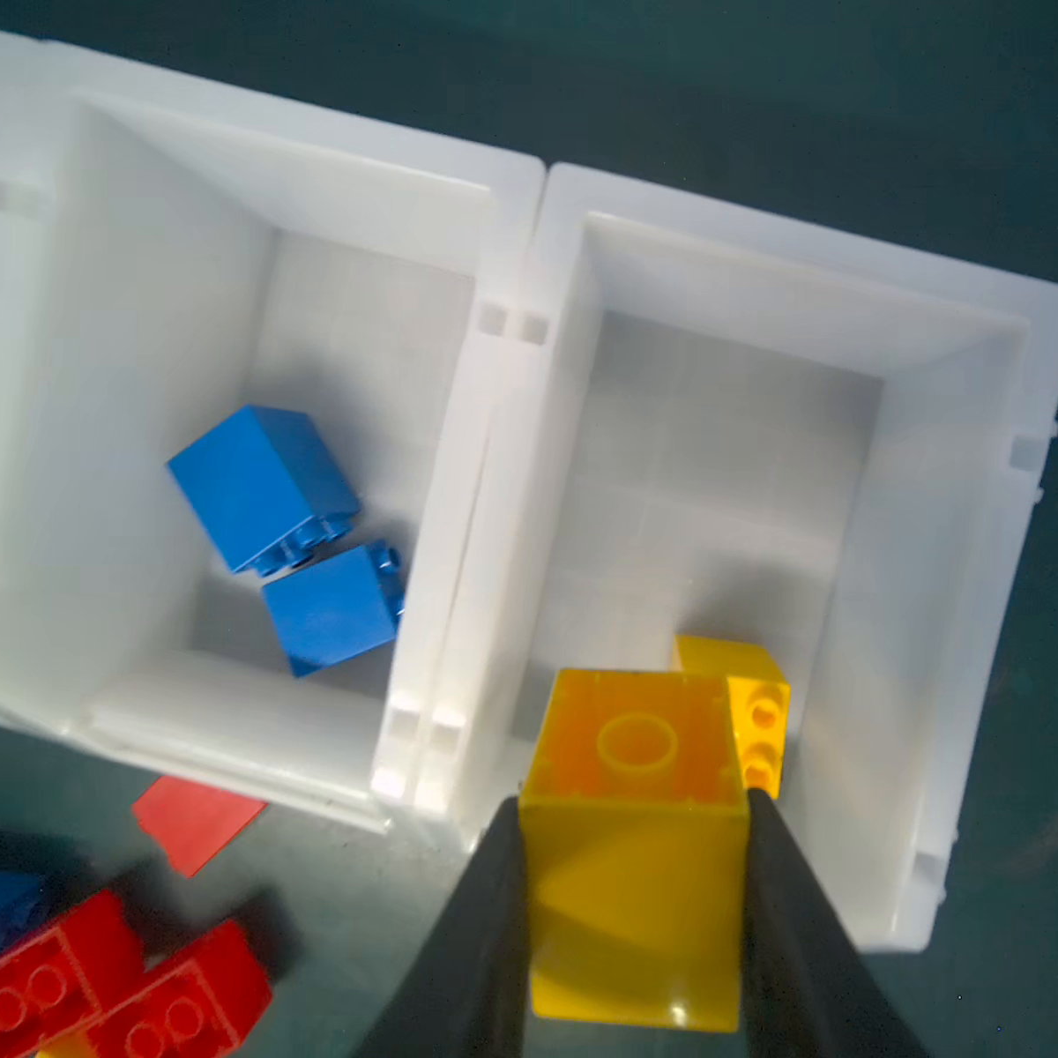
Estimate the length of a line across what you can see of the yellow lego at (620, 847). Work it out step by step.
Physical span ≈ 3.0 cm
Edges: (524, 843), (745, 854)
Span in pixels = √((745 - 524)² + (854 - 843)²) = 221 px
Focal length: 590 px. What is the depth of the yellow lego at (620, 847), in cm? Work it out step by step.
Distance = focal length · physical span / span in pixels = 590 · 3.0 / 221 = 8.0 cm
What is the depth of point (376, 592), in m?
0.196
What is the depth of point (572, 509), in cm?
21.0
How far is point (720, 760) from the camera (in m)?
0.087
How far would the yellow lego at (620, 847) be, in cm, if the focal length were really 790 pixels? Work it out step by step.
Distance = focal length · physical span / span in pixels = 790 · 3.0 / 221 = 10.7 cm
